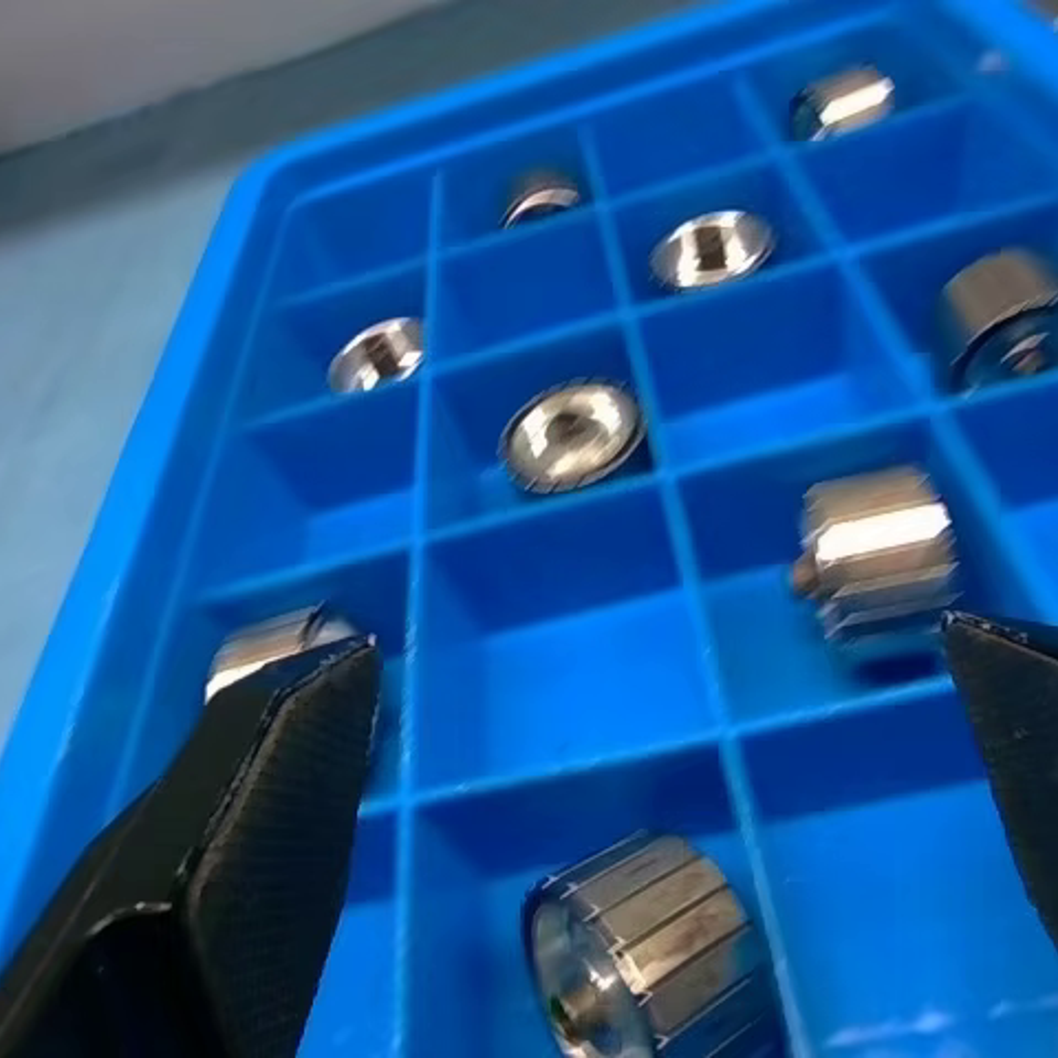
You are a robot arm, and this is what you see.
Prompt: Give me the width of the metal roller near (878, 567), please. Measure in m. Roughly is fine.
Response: 0.03

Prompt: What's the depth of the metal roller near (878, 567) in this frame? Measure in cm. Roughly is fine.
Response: 15

